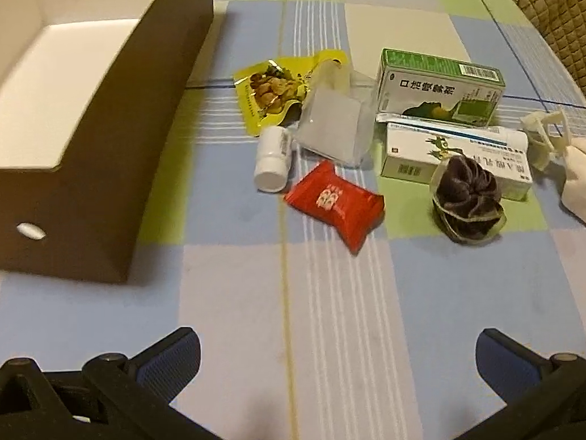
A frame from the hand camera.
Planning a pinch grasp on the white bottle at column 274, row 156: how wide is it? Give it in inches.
1.0 in
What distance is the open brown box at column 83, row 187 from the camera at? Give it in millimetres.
183 mm
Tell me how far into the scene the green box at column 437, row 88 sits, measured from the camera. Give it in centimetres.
35.4 cm
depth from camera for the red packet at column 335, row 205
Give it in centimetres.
29.0 cm
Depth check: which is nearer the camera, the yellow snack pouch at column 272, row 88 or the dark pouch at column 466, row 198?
the dark pouch
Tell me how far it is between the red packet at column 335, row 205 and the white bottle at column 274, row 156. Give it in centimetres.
5.9 cm
